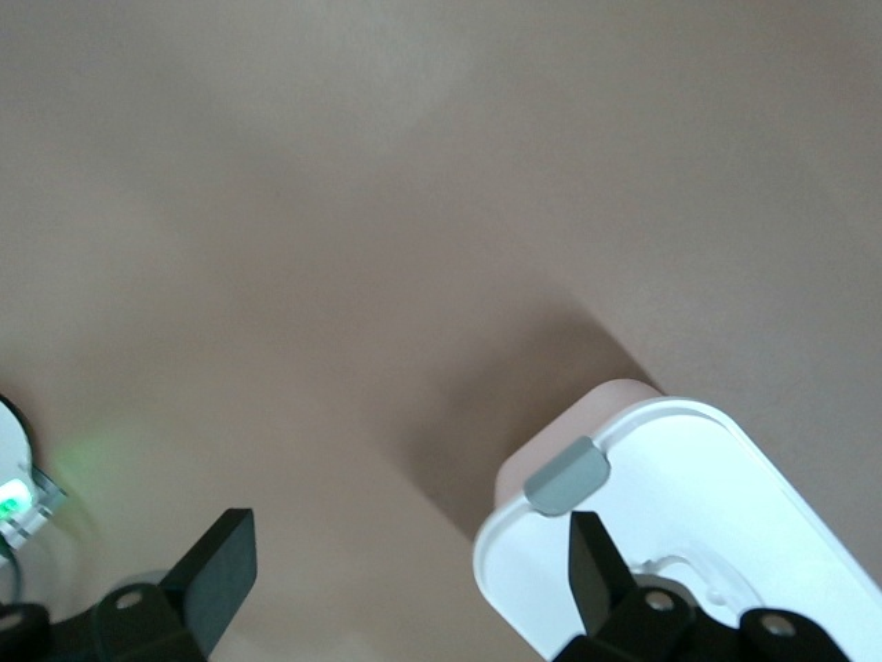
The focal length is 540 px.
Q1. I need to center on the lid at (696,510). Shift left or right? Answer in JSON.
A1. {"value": "right"}

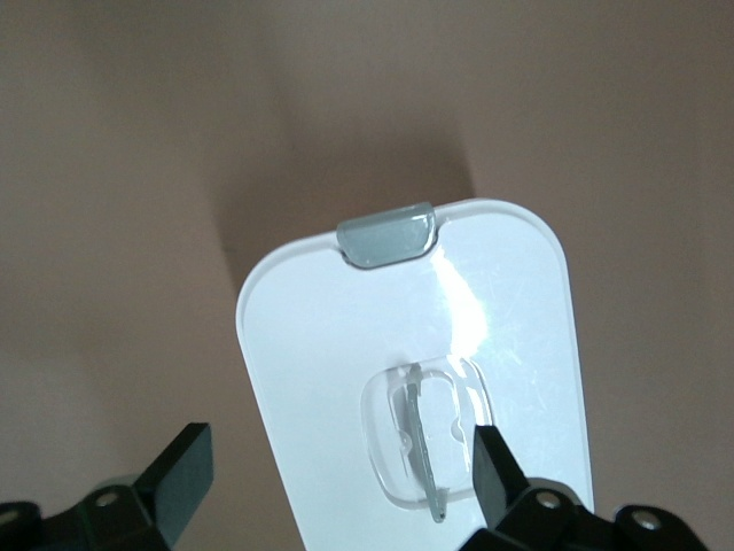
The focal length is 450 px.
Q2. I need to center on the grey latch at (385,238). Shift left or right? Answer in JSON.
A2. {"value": "right"}

